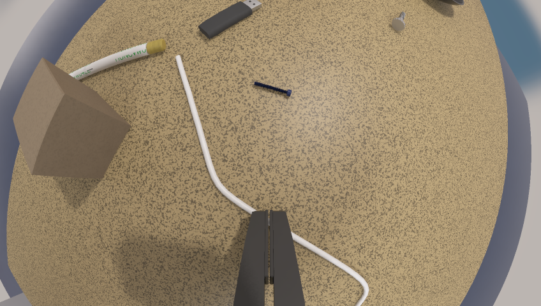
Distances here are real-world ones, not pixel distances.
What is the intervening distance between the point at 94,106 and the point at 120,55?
2.59 inches

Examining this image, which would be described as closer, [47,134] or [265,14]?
[47,134]

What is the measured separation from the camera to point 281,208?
0.119 m

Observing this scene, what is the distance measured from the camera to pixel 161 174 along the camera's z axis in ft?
0.381

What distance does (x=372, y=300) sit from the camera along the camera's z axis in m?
0.114

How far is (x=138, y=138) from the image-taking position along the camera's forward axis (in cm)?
11.8

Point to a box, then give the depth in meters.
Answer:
[68,126], 0.064 meters

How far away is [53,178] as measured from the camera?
0.346ft

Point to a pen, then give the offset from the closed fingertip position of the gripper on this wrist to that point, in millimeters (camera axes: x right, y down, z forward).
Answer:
(120, 58), offset (-120, -112, 7)

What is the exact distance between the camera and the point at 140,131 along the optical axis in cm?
11.9

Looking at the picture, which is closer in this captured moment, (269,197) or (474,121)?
(269,197)

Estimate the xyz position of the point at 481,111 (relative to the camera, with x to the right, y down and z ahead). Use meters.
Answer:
(0.275, -0.054, 0.150)

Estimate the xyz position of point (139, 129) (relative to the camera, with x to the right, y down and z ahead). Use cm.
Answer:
(-9.2, -1.6, 11.9)

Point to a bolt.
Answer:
(273,88)

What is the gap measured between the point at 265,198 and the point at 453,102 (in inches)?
8.47

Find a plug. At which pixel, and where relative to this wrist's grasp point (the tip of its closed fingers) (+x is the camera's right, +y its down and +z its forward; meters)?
[228, 18], offset (-0.031, -0.139, 0.017)

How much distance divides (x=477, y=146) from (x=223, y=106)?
272mm

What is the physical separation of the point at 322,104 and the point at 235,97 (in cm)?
5.9

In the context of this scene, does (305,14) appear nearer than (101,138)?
No

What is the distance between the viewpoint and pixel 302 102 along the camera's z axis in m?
0.129

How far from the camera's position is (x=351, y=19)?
144 mm
